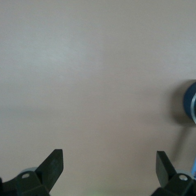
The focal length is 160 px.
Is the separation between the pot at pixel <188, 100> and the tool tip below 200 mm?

no

